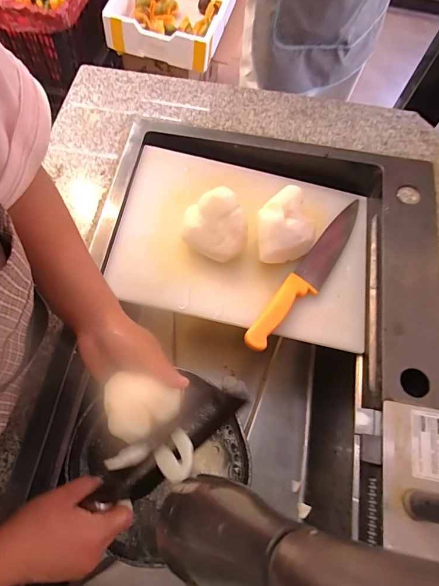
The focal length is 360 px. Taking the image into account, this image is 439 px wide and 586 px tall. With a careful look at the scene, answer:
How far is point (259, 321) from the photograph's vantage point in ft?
1.511

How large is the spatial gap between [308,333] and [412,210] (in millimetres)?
231

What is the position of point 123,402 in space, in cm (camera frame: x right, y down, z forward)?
(-9.3, 10.6, 31.9)

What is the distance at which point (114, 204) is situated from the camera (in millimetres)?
537

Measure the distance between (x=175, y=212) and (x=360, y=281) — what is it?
29.8 cm

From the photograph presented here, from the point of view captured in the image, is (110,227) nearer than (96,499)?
No

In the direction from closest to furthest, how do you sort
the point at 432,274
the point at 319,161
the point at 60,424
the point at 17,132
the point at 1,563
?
the point at 1,563 < the point at 17,132 < the point at 60,424 < the point at 432,274 < the point at 319,161

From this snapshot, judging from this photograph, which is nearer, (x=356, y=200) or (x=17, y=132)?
(x=17, y=132)

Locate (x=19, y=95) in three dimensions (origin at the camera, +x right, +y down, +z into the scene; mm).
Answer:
(-166, -158, 297)

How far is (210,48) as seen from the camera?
136.6cm

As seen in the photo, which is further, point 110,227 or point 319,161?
point 319,161

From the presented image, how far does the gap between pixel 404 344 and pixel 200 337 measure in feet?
1.201

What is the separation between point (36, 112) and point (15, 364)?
0.218m

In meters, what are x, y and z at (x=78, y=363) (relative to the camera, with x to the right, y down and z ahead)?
(-0.191, 0.098, 0.454)

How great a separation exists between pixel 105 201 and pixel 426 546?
56.8 centimetres

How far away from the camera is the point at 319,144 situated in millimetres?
601

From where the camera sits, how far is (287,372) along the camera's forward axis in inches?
25.44

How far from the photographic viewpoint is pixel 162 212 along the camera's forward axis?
1.778ft

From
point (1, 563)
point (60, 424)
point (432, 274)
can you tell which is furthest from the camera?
point (432, 274)

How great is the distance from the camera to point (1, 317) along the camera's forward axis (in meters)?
0.241

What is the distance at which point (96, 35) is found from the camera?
1.407 meters

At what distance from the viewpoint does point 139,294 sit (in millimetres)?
479

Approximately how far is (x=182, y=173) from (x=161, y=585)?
2.128ft
